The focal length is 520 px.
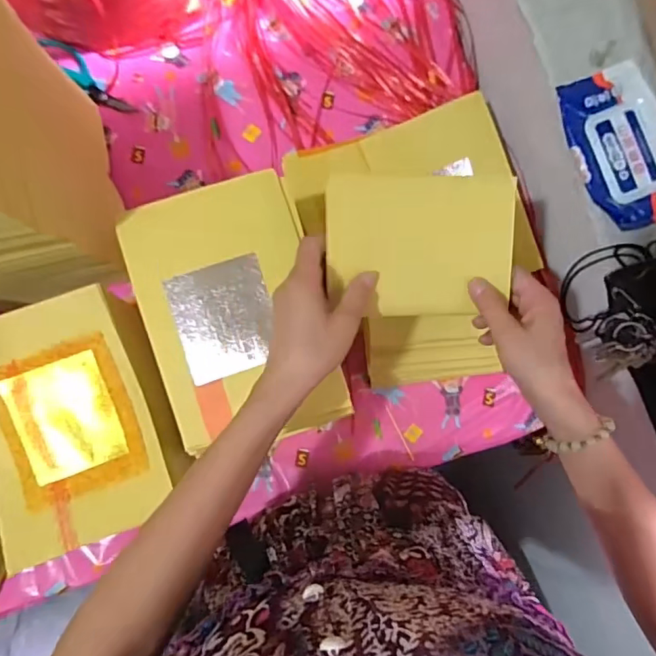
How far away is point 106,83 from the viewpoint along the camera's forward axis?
0.680 m

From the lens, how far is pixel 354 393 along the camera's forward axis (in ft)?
2.107

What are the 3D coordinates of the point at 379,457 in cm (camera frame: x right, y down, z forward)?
(6.5, 16.3, 63.2)

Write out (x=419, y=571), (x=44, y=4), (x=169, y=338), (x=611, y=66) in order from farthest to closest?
(x=44, y=4)
(x=611, y=66)
(x=169, y=338)
(x=419, y=571)

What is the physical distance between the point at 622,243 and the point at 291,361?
0.386m

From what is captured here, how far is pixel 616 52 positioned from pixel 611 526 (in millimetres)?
500

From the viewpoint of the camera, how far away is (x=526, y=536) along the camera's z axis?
3.322 ft

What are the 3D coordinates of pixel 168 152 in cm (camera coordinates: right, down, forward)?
(-19.8, -21.8, 67.9)

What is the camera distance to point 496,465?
3.703ft

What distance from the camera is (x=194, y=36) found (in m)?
0.691

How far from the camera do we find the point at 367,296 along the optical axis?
42.6 centimetres

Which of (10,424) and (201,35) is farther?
(201,35)

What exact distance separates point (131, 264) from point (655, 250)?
1.695ft

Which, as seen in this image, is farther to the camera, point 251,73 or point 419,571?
point 251,73

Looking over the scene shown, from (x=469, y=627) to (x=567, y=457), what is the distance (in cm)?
20.2

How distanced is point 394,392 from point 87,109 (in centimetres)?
47.9

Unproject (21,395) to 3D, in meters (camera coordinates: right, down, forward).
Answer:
(-0.287, 0.065, 0.506)

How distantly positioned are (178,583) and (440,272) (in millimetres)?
425

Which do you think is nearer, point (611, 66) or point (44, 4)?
point (611, 66)

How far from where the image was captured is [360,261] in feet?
2.043

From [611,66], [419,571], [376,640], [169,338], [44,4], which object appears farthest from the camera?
[44,4]

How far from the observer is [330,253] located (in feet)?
2.033

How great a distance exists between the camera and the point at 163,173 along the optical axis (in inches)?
26.46
